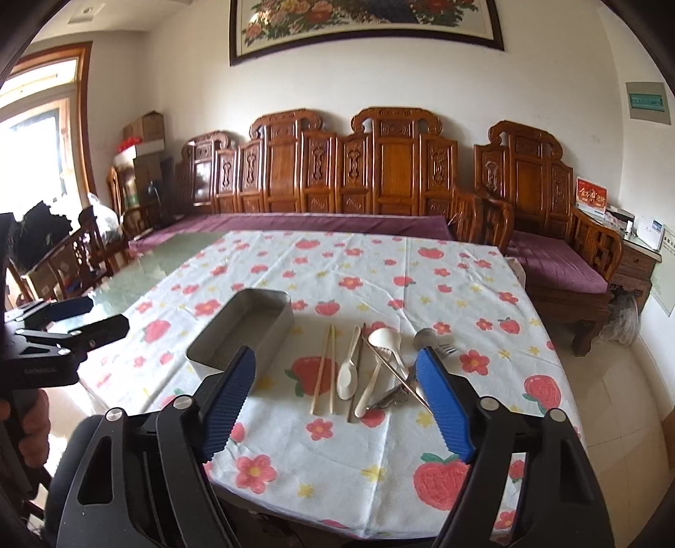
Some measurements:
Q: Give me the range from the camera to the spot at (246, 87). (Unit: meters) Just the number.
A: 1.343
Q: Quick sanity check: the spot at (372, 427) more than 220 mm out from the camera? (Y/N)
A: Y.
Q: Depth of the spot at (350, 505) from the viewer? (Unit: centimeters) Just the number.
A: 21.0
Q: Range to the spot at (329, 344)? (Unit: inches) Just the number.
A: 17.3
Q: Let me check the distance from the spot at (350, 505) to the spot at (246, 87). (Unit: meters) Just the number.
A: 2.075
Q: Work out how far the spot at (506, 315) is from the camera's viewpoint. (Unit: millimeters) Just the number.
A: 465
